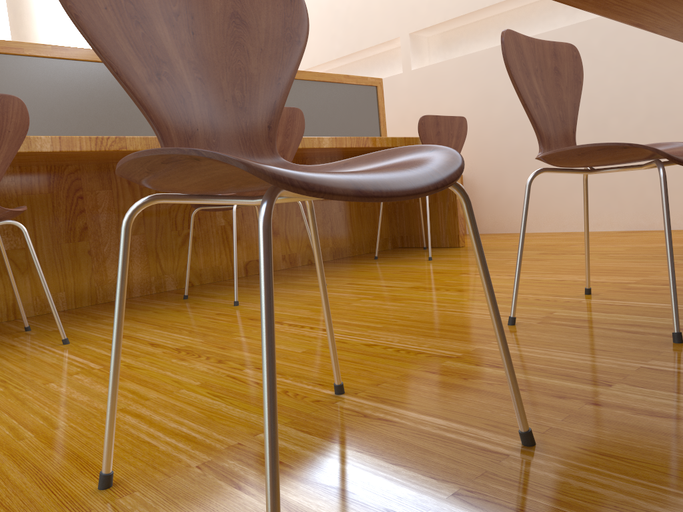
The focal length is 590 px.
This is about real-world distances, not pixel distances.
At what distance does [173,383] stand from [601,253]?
6.47 ft

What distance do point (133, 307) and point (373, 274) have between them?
970mm

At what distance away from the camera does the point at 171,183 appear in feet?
2.03

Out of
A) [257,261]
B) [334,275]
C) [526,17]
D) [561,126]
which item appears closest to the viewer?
[561,126]

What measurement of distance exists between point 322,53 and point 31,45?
10.0 ft

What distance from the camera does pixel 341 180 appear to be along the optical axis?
56cm

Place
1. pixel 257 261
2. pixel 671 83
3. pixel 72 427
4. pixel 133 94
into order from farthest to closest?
pixel 671 83, pixel 257 261, pixel 72 427, pixel 133 94

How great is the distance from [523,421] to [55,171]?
6.80ft

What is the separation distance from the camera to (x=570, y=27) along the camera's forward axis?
3436mm

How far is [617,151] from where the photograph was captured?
121 centimetres

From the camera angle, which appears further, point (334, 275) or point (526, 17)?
point (526, 17)

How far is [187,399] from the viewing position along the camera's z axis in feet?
3.52

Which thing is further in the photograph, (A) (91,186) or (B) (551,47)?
(A) (91,186)

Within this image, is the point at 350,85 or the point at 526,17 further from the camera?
the point at 526,17

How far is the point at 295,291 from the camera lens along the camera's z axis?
7.32 feet

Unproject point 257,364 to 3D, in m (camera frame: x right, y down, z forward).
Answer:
(-0.18, 0.23, 1.26)

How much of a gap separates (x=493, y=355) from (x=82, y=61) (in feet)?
6.70

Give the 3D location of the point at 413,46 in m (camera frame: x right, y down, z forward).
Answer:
(0.53, -1.53, 4.33)

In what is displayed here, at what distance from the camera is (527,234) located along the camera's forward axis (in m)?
3.71

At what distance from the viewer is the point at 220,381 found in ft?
3.81

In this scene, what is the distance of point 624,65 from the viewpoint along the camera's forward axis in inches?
128

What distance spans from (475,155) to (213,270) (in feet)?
6.94

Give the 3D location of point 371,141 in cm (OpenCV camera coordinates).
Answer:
(14, -54, 279)
